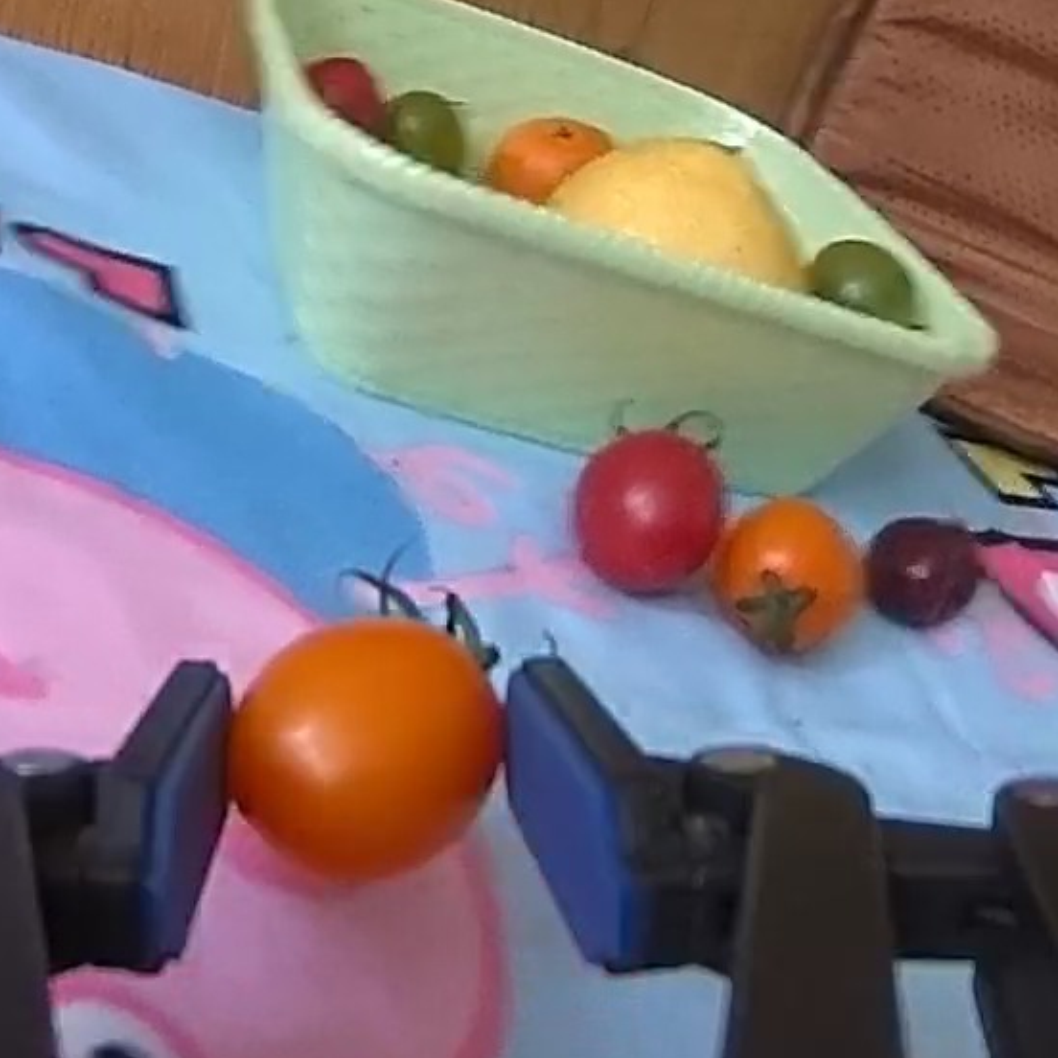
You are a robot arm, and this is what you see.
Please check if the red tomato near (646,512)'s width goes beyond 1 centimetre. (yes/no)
Yes.
